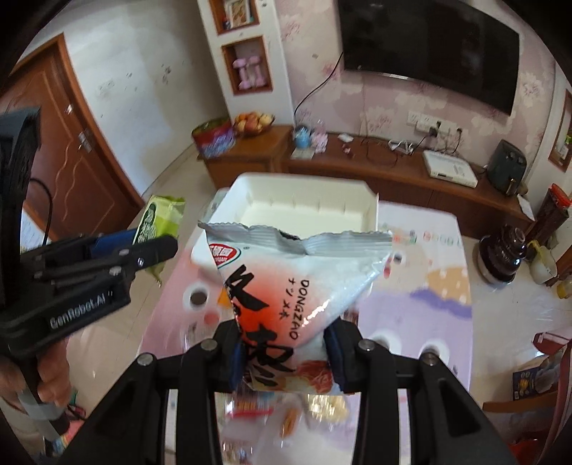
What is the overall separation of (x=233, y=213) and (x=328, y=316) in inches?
17.23

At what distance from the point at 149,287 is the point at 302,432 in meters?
1.373

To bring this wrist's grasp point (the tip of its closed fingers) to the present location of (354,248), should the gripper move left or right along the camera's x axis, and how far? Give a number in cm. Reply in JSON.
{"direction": "right", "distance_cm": 2.7}

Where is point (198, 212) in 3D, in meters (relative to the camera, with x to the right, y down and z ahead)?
(-0.684, -0.265, 1.594)

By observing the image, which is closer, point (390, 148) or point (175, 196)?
point (390, 148)

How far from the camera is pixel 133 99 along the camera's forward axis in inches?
51.56

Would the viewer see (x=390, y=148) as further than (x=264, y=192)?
Yes

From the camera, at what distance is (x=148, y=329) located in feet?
1.260

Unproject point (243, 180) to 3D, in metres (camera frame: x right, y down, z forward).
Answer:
(-0.102, -0.153, 0.489)

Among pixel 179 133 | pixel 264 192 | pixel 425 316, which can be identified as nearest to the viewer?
pixel 425 316

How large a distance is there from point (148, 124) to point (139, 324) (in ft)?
5.980

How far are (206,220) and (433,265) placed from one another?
0.547 meters

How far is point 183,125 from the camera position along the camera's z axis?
202.3cm

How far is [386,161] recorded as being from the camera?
1064 millimetres

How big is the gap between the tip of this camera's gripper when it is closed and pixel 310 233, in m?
0.346

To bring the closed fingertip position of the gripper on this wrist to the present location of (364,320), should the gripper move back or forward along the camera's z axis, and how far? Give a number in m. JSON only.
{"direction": "forward", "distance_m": 0.213}

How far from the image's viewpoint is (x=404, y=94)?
2.965ft

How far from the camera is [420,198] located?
1.036m

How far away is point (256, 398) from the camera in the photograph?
0.880 feet

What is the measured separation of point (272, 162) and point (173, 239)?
103.0 centimetres

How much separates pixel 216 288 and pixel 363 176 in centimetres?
97.7

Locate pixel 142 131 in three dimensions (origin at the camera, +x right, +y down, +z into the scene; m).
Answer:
(-1.399, -1.120, 1.563)

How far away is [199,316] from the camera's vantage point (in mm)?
391

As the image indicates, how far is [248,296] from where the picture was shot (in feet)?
0.277

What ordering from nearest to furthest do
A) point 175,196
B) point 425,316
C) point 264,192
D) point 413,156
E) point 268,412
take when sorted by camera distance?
point 268,412
point 425,316
point 264,192
point 413,156
point 175,196

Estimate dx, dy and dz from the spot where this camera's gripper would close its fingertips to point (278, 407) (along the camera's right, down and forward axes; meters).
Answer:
(-0.013, 0.206, 0.134)
